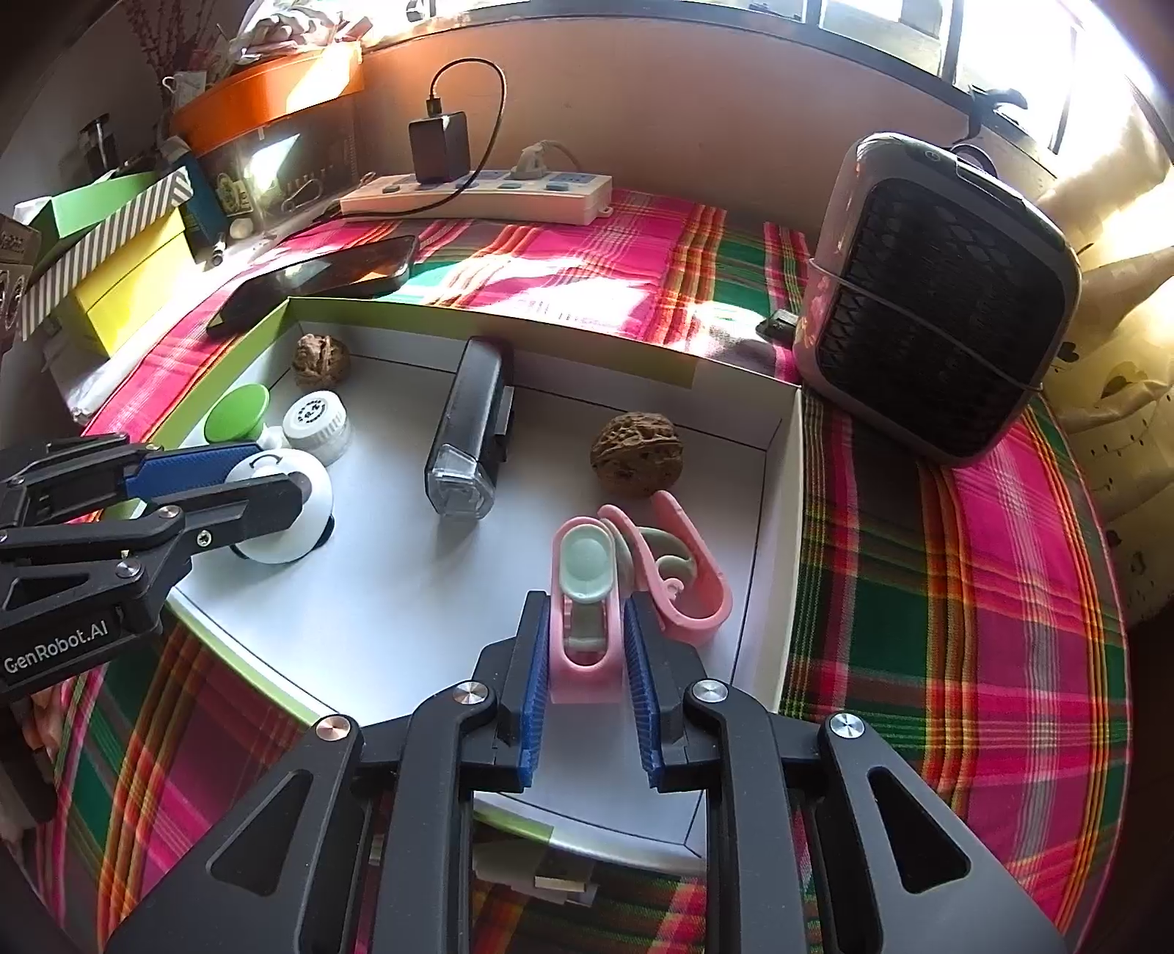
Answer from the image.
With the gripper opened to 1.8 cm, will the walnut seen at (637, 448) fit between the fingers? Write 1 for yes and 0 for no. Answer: 0
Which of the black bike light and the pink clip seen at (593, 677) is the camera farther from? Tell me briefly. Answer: Looks like the black bike light.
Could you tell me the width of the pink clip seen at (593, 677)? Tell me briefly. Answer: roughly 1.7 cm
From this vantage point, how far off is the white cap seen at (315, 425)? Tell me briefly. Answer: 15.0 cm from the camera.
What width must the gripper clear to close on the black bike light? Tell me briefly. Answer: I'd estimate 2.3 cm.
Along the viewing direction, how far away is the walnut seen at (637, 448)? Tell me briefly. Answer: Its depth is about 13.7 cm.
